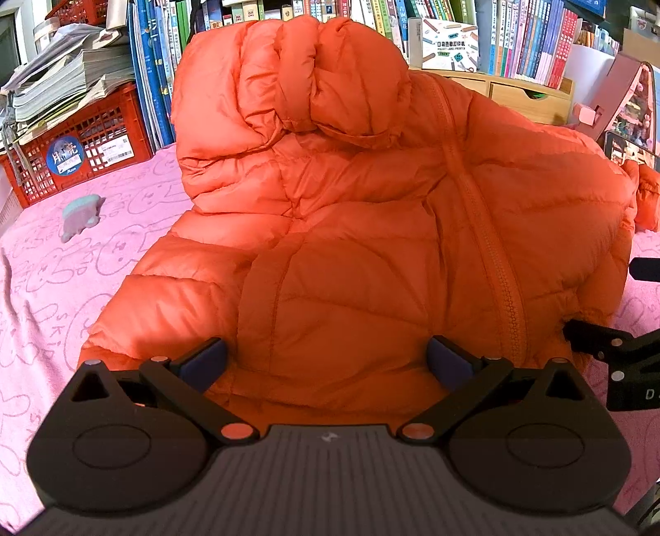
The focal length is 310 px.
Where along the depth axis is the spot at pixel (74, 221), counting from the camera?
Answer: ~29.0 centimeters
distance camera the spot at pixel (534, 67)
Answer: ~43.4 centimeters
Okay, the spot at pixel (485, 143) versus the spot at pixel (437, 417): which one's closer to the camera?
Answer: The spot at pixel (437, 417)
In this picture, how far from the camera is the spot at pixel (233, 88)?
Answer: ~17.1 centimeters
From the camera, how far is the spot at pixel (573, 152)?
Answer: ~16.2 centimeters
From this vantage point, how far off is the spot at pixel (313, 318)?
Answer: ~13.6 centimeters
